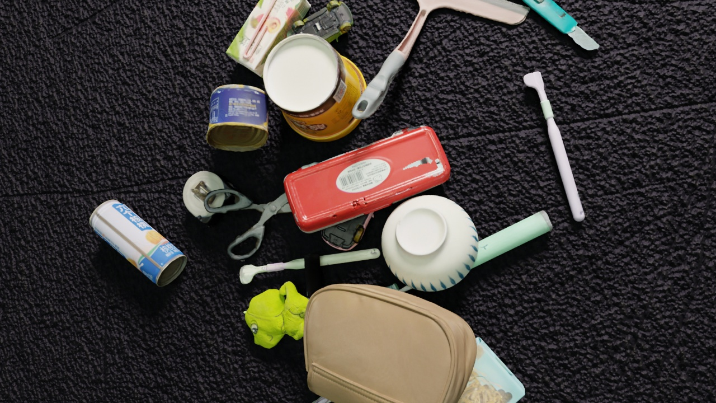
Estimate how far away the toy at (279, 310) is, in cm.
66.1
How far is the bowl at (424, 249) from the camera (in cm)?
60.6
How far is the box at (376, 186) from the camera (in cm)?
63.2
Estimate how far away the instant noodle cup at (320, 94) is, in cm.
64.0
